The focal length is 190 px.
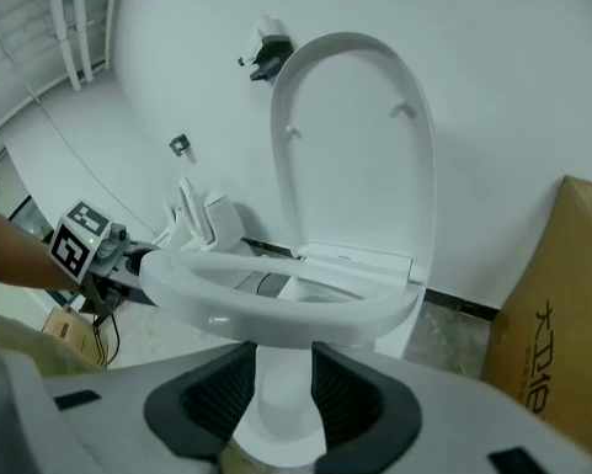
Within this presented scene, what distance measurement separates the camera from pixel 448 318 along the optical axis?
673 millimetres

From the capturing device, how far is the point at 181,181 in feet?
3.492

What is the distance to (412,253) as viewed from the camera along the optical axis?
0.414 metres

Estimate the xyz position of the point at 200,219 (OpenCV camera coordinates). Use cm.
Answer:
(-59.6, -11.4, 106.8)

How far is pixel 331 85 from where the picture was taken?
13.73 inches

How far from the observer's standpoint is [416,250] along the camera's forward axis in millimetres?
401

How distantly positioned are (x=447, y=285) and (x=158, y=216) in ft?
9.593

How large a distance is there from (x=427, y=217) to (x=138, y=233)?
2.849 meters

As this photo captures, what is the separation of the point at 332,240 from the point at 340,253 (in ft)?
0.156

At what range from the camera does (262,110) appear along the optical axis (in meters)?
0.718

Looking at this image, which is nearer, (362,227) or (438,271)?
(362,227)

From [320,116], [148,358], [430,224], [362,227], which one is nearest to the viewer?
[430,224]

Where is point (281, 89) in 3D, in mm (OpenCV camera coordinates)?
(-30, -363, 392)

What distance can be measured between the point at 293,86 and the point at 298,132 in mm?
114

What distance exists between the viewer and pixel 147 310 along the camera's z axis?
152.2 cm

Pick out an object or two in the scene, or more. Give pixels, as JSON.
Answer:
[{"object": "seat", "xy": [255, 302]}]

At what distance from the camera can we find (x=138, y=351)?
112.6cm

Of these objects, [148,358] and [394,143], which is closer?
[394,143]
